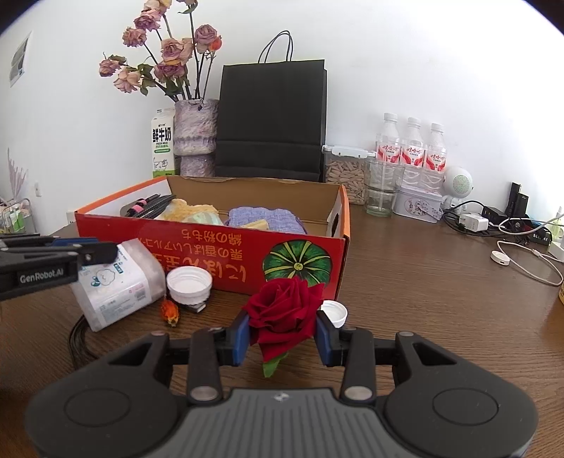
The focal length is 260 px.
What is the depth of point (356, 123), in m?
0.58
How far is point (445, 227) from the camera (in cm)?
48.3
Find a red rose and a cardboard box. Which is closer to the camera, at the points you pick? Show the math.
Red rose: at (282, 310), depth ≈ 13.4 cm
Cardboard box: at (238, 256), depth ≈ 22.8 cm
Compare the depths: 13.4 < 22.8
Closer: red rose
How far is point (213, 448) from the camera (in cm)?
3.8
